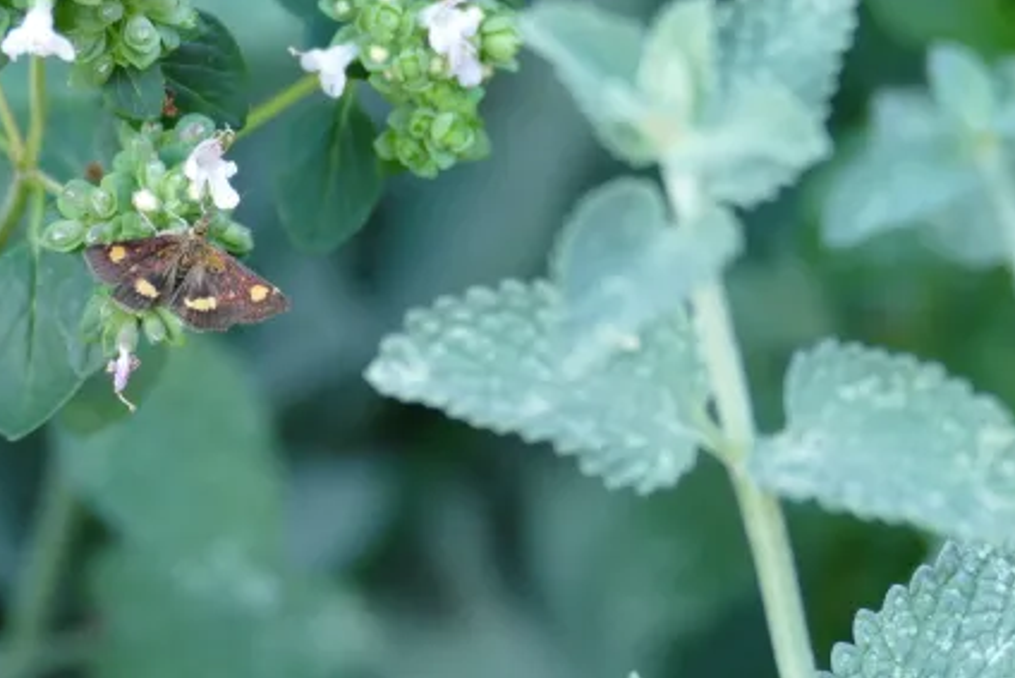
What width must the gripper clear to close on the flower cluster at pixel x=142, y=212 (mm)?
15 millimeters
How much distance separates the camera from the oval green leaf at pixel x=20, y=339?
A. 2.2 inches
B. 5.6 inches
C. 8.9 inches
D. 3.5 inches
C.
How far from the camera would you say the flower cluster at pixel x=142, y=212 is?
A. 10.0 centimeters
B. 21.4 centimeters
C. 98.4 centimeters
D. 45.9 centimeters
B.
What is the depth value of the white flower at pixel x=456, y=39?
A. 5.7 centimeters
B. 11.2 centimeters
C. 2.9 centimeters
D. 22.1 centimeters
D.
